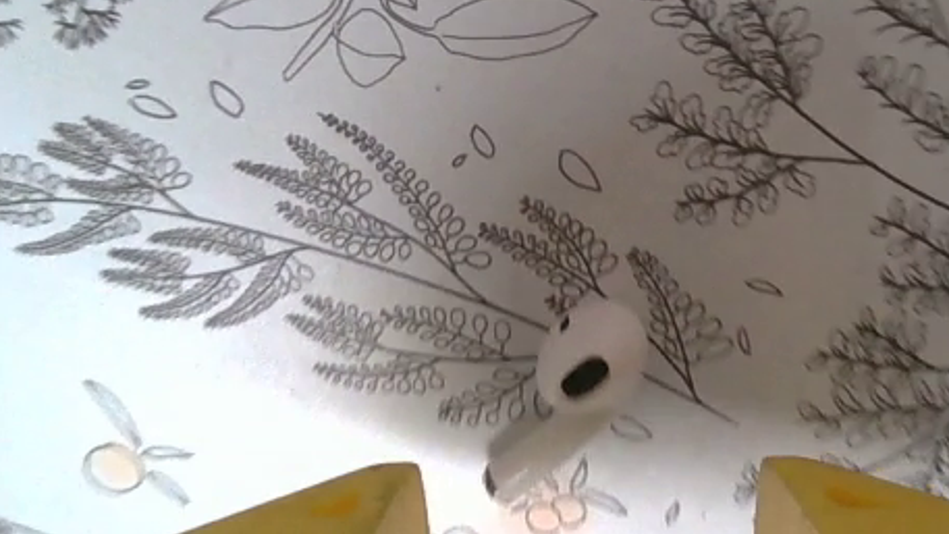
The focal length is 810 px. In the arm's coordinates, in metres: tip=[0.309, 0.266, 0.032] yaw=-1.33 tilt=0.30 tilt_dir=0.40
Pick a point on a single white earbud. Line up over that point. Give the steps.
Single white earbud: pixel (582, 366)
Spot straight below the gripper: (598, 422)
Error right in the image ≈ -0.002 m
Error up in the image ≈ 0.008 m
Image right, in the arm's axes = (cos(yaw), sin(yaw)) = (cos(-1.33), sin(-1.33)) = (0.238, -0.971)
Image up, in the arm's axes = (-sin(yaw), cos(yaw)) = (0.971, 0.238)
Move = error right · image right + error up · image up = -0.002 · (0.238, -0.971) + 0.008 · (0.971, 0.238) = (0.007, 0.004) m
Target = tip + move = (0.309, 0.266) + (0.007, 0.004) = (0.316, 0.270) m
Distance to move = √(0.007² + 0.004²) = 0.008 m
Lined up before the move (within 0.02 m)? 0.008 < 0.02, so yes
